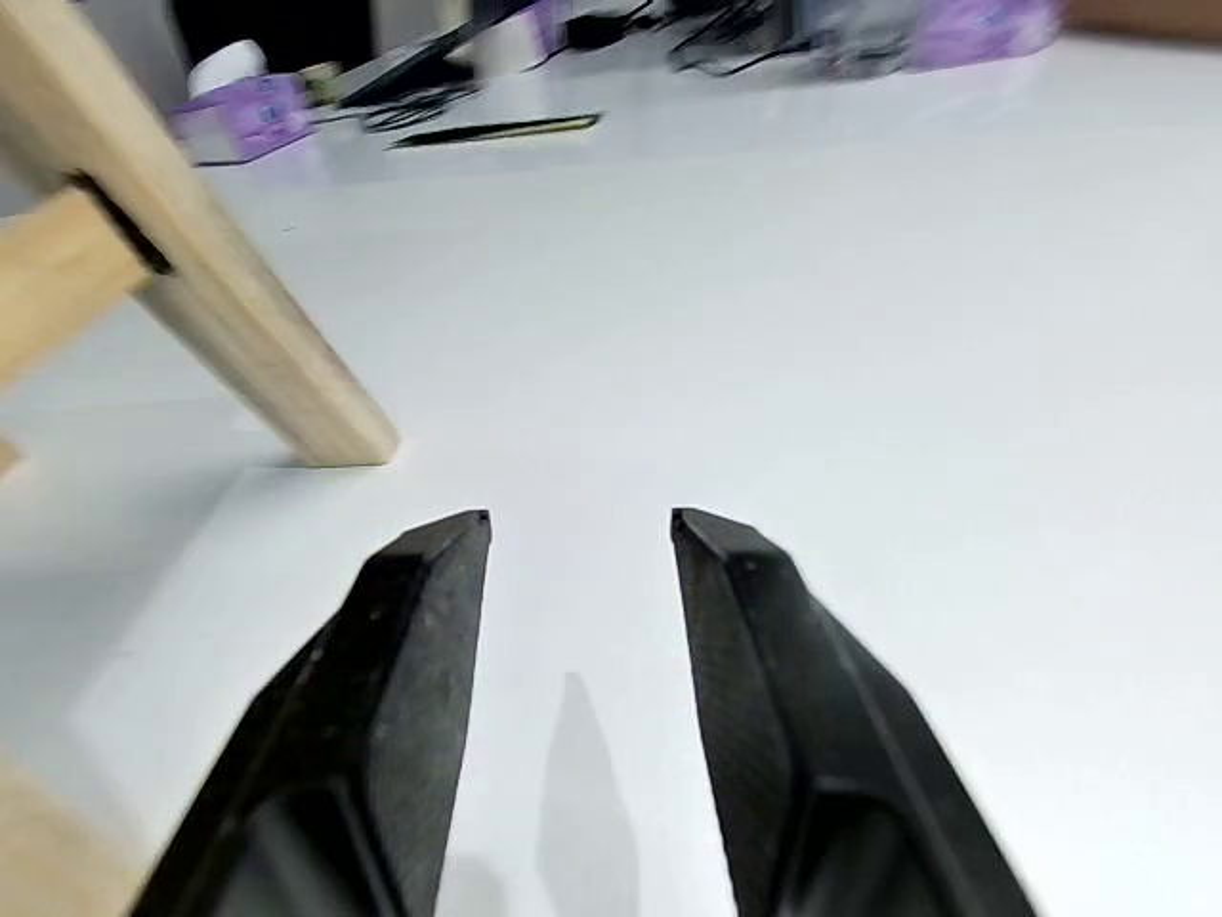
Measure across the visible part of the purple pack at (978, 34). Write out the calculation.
Actual span ~ 12.3 cm
Endpoints: (915, 34), (1054, 34)
Span in pixels = 1054 - 915 = 139 px
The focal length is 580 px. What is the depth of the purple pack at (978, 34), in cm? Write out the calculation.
Distance from the camera = focal length * actual span / span in pixels = 580 * 12.3 / 139 = 51.3 cm
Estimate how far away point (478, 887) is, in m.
0.12
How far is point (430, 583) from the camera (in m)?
0.07
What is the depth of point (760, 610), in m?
0.07
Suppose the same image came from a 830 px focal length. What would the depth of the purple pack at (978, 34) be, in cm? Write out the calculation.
Distance from the camera = focal length * actual span / span in pixels = 830 * 12.3 / 139 = 73.4 cm
